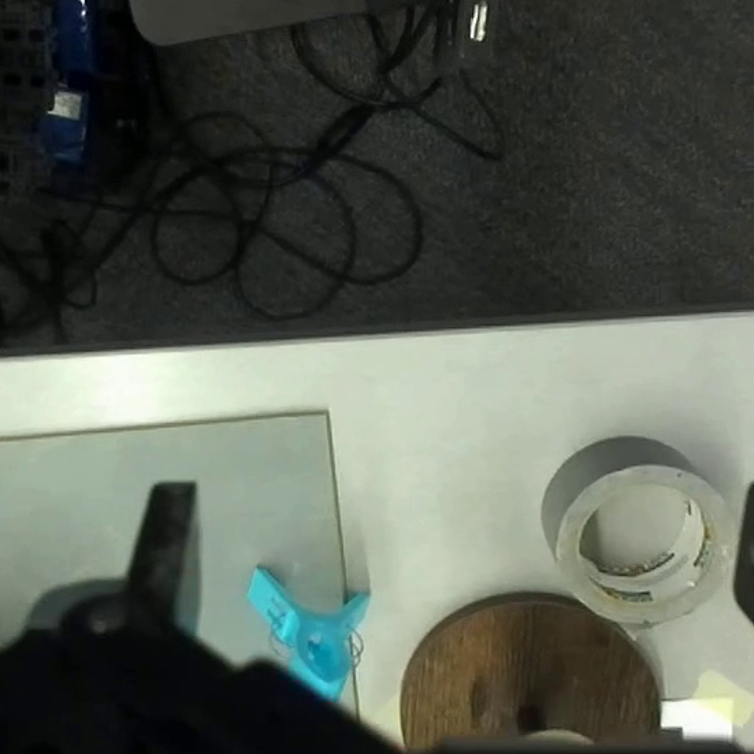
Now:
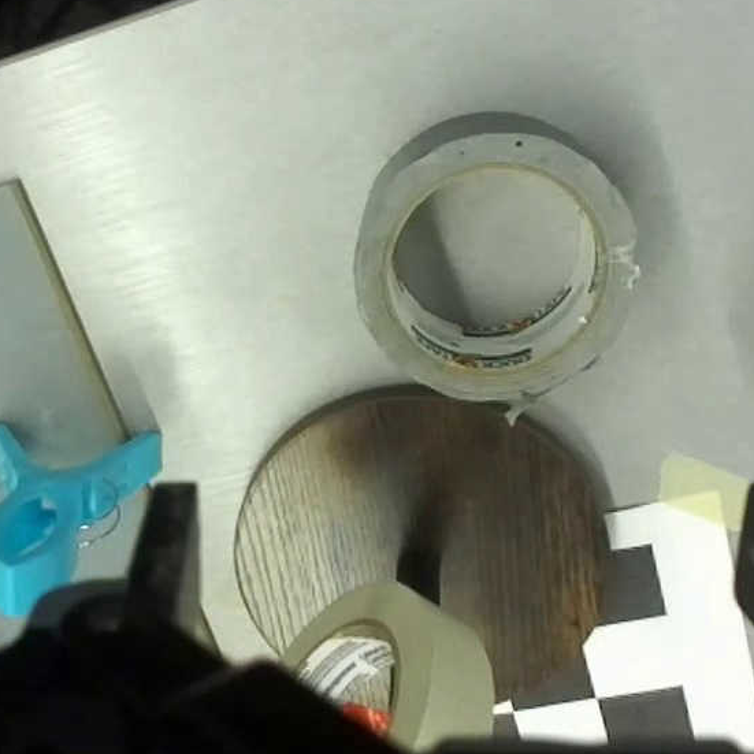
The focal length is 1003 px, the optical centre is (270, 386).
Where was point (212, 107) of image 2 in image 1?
[472, 397]
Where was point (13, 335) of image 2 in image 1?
[291, 511]
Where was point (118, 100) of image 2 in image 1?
[411, 379]
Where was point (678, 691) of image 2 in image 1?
out of view
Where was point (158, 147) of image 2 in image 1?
[429, 413]
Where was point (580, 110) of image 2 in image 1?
[701, 449]
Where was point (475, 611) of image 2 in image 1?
out of view
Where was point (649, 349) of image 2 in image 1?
[711, 600]
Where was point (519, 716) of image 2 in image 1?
out of view
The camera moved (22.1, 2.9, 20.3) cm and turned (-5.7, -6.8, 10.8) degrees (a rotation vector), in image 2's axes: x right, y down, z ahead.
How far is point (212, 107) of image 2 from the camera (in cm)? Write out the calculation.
Match in image 1: (472, 397)
Lens distortion: small
With the camera's turn undone = (472, 397) rotated by (5.7, 6.8, -10.8) degrees = (589, 245)
Shift in x = 589 - 212 = 377 px
Pixels from centre = 589 - 270 = 319 px
Depth = (focal length * move right - pixels from centre * move ahead) / shift = (1003 * 22.1 - 319 * 20.3) / 377 = (22166.3 - 6475.7) / 377 = 15690.6 / 377 = 41.6 cm
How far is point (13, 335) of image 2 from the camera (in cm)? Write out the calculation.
Match in image 1: (291, 511)
Lens distortion: small
With the camera's turn undone = (291, 511) rotated by (5.7, 6.8, -10.8) degrees = (424, 394)
Shift in x = 424 - 13 = 411 px
Pixels from centre = 424 - 270 = 154 px
Depth = (focal length * move right - pixels from centre * move ahead) / shift = (1003 * 22.1 - 154 * 20.3) / 411 = (22166.3 - 3126.2) / 411 = 19040.1 / 411 = 46.3 cm
